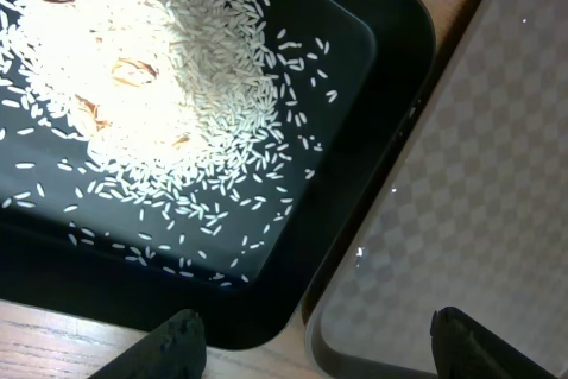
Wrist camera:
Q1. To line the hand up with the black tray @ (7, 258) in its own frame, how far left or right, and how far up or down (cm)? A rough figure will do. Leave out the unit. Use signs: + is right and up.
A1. [-14, -3]

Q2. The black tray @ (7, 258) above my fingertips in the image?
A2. yes

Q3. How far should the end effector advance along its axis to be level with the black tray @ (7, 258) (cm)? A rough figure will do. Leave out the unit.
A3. 7

